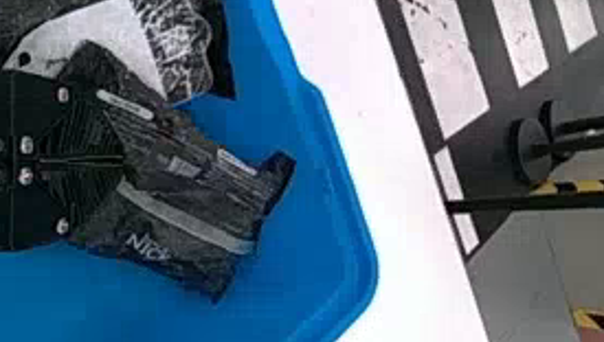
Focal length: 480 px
- what depth is the surface at (429, 20) at
Use m. Reply in plain English.
- The distance between the camera and the surface at (429, 20) comes out to 1.85 m.
- How far does the surface at (126, 60) sit from the surface at (424, 5) in m? Reply in plain English.
- The distance from the surface at (424, 5) to the surface at (126, 60) is 1.83 m.
- Camera distance of the surface at (240, 316) in m? Reply in plain English.
- The camera sees the surface at (240, 316) at a depth of 0.25 m.
